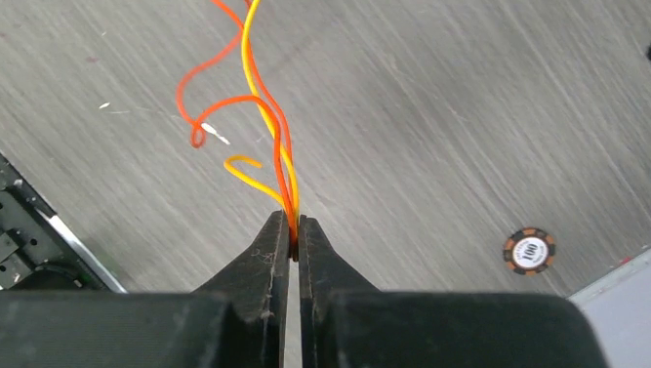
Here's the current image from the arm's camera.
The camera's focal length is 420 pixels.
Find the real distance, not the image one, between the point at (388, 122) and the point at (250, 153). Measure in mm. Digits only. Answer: 110
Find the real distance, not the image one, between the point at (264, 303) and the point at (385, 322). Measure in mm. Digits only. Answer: 44
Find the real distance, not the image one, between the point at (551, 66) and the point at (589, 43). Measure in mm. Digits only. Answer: 30
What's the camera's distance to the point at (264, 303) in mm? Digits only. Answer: 74
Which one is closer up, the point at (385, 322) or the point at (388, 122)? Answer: point at (385, 322)
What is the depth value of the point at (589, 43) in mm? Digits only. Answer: 312
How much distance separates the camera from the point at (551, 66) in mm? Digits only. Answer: 316
